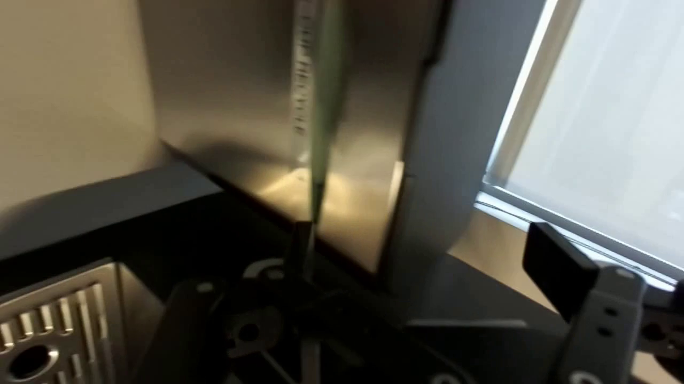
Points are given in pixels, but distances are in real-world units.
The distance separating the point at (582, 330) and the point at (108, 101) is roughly 12.0 inches.
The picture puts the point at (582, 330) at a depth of 3.3 inches.
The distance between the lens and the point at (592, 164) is 27.6 inches.
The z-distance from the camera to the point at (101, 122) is 10.9 inches.
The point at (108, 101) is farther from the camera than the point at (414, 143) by 4.3 inches.
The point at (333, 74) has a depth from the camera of 6.9 inches.
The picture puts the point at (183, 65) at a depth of 9.8 inches.
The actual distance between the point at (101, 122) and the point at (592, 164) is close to 29.4 inches.
